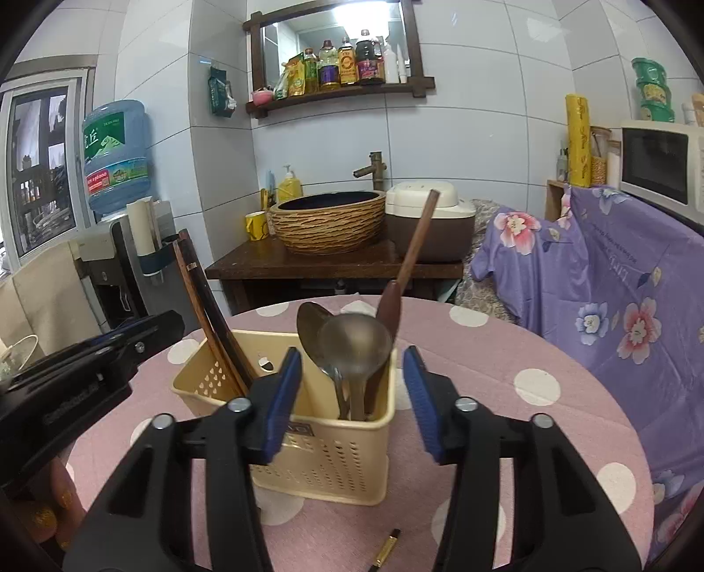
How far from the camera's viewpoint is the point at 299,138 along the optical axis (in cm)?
101.0

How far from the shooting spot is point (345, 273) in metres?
0.72

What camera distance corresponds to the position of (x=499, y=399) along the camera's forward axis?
0.910ft

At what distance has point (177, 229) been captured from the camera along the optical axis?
0.84 metres

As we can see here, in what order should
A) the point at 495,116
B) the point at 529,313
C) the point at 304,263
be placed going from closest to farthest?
the point at 529,313, the point at 304,263, the point at 495,116

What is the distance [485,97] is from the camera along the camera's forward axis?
0.79 metres

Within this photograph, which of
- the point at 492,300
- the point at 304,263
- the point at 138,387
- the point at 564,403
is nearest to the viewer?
the point at 564,403

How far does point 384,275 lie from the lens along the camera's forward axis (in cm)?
70.5

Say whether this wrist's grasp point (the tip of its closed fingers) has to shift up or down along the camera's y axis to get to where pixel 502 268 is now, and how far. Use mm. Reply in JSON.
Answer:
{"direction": "up", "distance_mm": 77}

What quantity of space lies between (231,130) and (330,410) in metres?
1.08

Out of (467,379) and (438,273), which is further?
(438,273)

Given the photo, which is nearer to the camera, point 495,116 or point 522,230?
point 522,230

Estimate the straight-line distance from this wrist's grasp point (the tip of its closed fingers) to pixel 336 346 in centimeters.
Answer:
2.0

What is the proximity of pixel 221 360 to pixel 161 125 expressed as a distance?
0.97 metres

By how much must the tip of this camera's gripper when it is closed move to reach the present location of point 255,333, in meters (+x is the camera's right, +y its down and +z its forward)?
(-0.074, 0.001, 0.065)

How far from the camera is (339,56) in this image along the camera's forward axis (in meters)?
0.76

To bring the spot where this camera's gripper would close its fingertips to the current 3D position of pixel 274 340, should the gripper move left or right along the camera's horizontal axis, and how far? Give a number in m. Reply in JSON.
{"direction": "left", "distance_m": 0.058}

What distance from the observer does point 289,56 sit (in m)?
0.85

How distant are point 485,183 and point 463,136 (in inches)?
8.51

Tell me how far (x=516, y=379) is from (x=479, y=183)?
91.0 centimetres

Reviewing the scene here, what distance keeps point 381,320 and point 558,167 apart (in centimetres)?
121.4

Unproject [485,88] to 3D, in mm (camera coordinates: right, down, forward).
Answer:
(532, -786, 774)

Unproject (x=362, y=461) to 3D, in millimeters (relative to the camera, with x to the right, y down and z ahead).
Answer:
(6, 108, 139)

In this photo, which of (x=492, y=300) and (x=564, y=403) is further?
(x=492, y=300)

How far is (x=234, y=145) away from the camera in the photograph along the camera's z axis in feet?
3.01

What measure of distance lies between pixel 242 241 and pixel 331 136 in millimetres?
563

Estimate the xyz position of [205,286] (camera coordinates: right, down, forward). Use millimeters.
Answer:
(-109, 2, 179)
